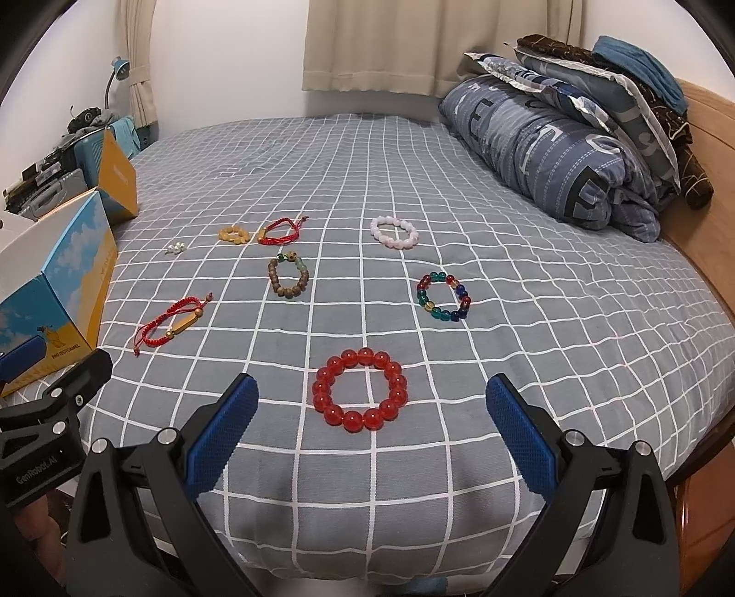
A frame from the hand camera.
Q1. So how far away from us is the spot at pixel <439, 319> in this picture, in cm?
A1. 26.7 cm.

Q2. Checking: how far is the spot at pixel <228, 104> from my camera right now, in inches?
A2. 37.1 in.

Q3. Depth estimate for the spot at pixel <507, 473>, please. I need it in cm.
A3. 14.8 cm.

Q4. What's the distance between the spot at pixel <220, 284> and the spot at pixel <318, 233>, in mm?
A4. 150 mm.

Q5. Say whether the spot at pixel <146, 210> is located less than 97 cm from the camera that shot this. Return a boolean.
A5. True

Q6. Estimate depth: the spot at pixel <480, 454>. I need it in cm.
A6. 16.1 cm.

